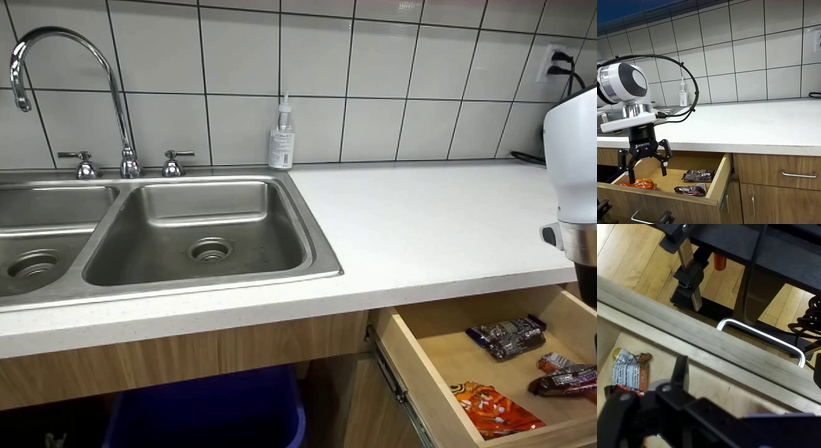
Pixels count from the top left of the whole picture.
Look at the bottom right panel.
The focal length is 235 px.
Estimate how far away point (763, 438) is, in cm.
7.3
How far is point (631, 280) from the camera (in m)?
1.071
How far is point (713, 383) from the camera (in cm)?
30.1
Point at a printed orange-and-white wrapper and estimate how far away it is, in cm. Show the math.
Position in the image: (627, 375)
Opposite edges: (612, 366), (648, 373)
Span in pixels = √((648 - 612)² + (373 - 366)²) = 37 px
Real span ≈ 4.4 cm
Distance = focal length · real span / span in pixels = 235 · 4.4 / 37 = 27.9 cm
